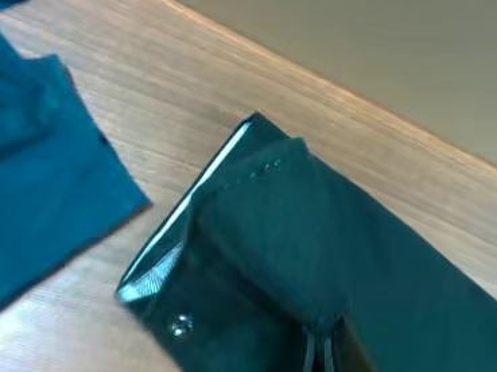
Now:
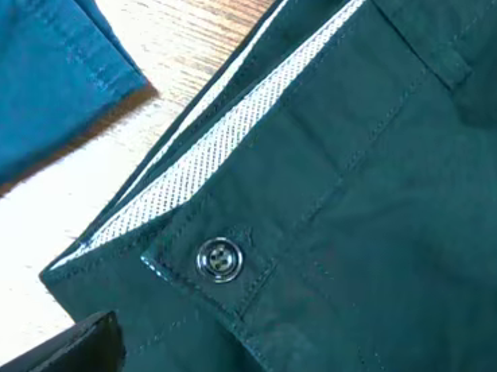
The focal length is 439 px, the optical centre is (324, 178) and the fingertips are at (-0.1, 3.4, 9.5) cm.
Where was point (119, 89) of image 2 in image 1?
[137, 204]
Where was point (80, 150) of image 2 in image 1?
[113, 236]
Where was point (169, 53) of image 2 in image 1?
[157, 183]
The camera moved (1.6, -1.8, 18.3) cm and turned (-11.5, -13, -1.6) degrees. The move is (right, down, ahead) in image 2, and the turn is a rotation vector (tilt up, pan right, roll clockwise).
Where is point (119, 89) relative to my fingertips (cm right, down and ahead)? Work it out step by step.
In image 1: (137, 204)
Lens distortion: small
Without the rotation = (137, 204) rotated by (11.5, 13, 1.6) degrees = (246, 113)
Parallax in x = 246 - 119 = 127 px
Pixels from centre = 246 - 324 = -78 px
Depth = (focal length * move right - pixels from centre * move ahead) / parallax = (439 * 1.6 - (-78) * 18.3) / 127 = (702.4 - (-1427.4)) / 127 = 2129.8 / 127 = 16.8 cm
Right of the camera = (x - centre x) * depth / focal length = (119 - 324) * 16.8 / 439 = -7.8 cm
Down from the camera = (y - centre y) * depth / focal length = (89 - 178) * 16.8 / 439 = -3.4 cm
Offset = (right, down, depth) - fingertips = (-7.8, -3.4, 16.8) - (-0.1, 3.4, 9.5) = (-7.7, -6.8, 7.3) cm
Between the fingers? no
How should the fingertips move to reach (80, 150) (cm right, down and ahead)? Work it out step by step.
In image 1: (113, 236)
Lens distortion: small
Without the rotation = (113, 236) rotated by (11.5, 13, 1.6) degrees = (226, 142)
Parallax in x = 226 - 80 = 146 px
Pixels from centre = 226 - 324 = -98 px
Depth = (focal length * move right - pixels from centre * move ahead) / parallax = (439 * 1.6 - (-98) * 18.3) / 146 = (702.4 - (-1793.4)) / 146 = 2495.8 / 146 = 17.1 cm
Right of the camera = (x - centre x) * depth / focal length = (80 - 324) * 17.1 / 439 = -9.5 cm
Down from the camera = (y - centre y) * depth / focal length = (150 - 178) * 17.1 / 439 = -1.1 cm
Offset = (right, down, depth) - fingertips = (-9.5, -1.1, 17.1) - (-0.1, 3.4, 9.5) = (-9.4, -4.5, 7.6) cm
Between the fingers? no
